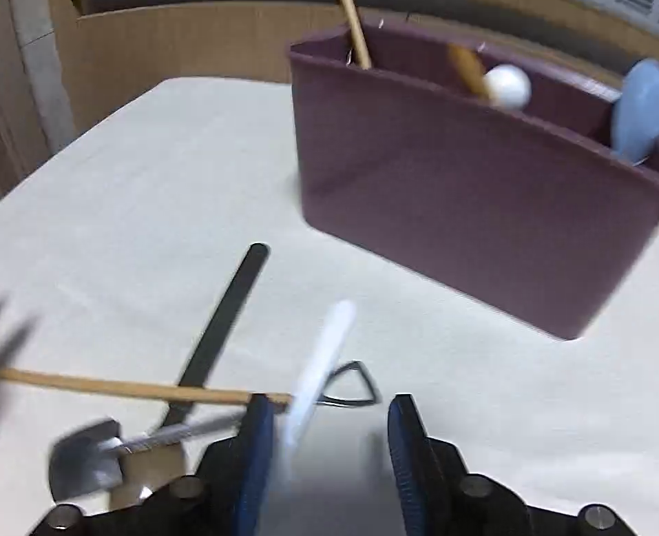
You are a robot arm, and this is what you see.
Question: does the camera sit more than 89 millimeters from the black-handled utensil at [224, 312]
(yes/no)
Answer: Yes.

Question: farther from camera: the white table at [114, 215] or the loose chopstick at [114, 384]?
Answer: white table

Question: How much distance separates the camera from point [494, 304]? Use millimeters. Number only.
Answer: 205

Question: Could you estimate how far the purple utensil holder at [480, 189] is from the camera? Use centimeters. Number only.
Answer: 17.0

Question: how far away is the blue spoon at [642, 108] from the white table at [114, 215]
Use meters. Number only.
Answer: 0.310

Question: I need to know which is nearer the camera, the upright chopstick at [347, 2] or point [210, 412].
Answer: point [210, 412]

